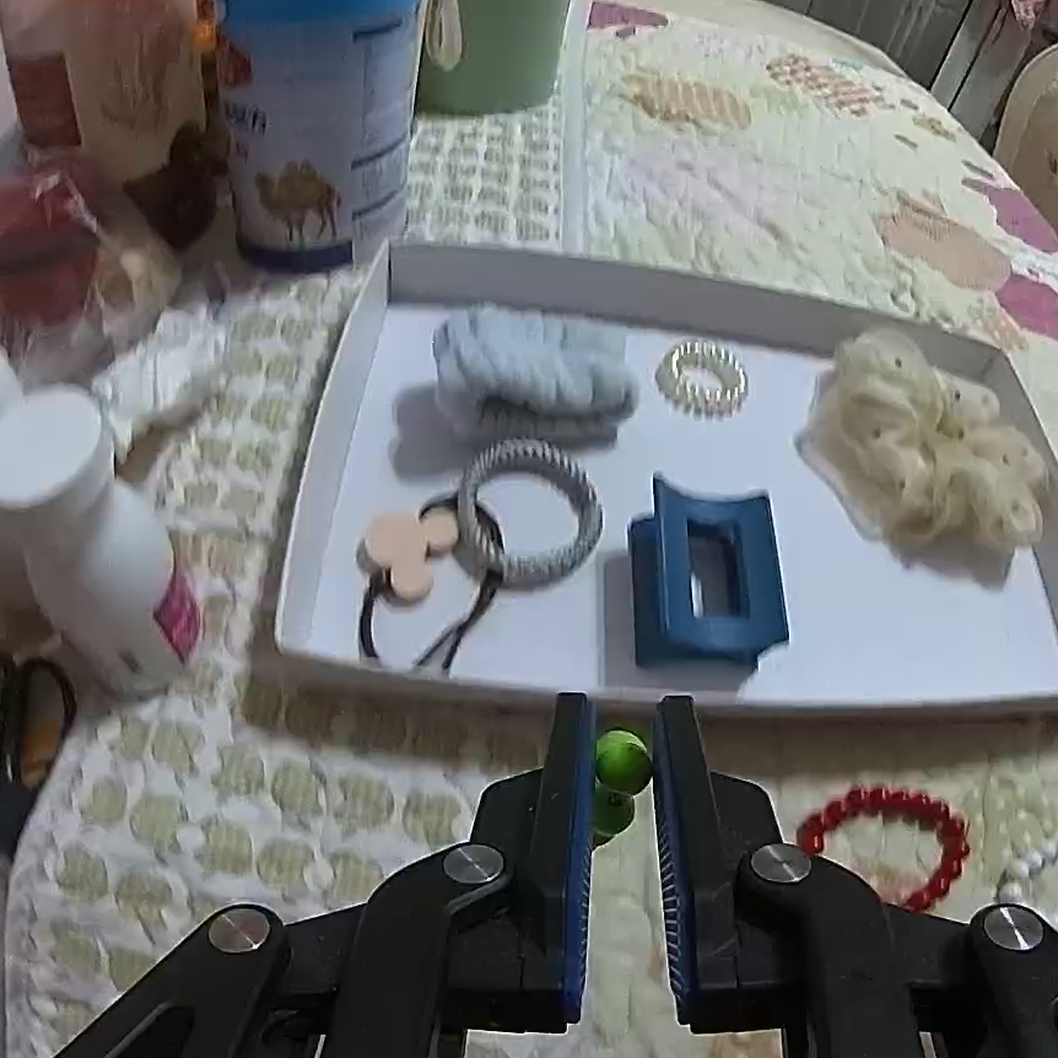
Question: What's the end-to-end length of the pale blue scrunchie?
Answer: 0.079 m or so.

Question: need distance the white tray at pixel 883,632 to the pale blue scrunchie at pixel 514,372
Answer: My estimate is 0.181 m.

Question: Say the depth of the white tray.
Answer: Maybe 0.298 m.

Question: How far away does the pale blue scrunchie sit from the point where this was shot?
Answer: Roughly 0.278 m from the viewpoint.

